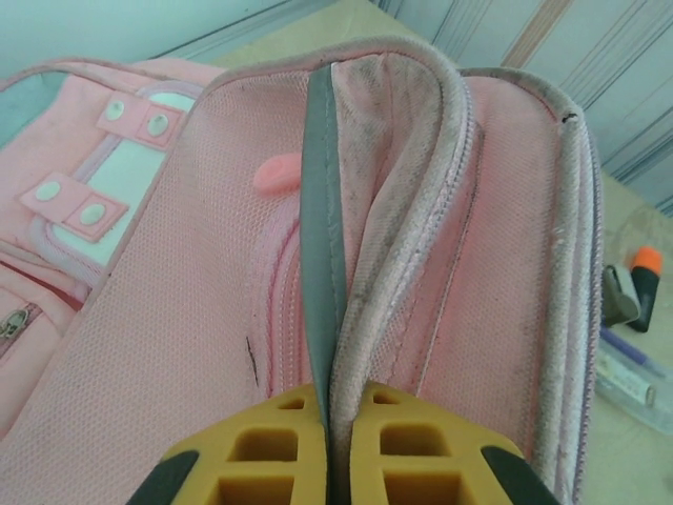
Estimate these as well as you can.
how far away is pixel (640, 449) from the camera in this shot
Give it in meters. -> 0.346 meters or so.
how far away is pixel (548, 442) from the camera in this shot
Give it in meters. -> Approximately 0.077 meters.
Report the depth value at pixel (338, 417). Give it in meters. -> Pixel (338, 417) sits about 0.075 meters away.
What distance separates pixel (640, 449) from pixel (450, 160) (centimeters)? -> About 39.7 centimeters, straight-line.
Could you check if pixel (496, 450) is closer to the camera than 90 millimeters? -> Yes
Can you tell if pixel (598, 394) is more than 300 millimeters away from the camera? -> Yes
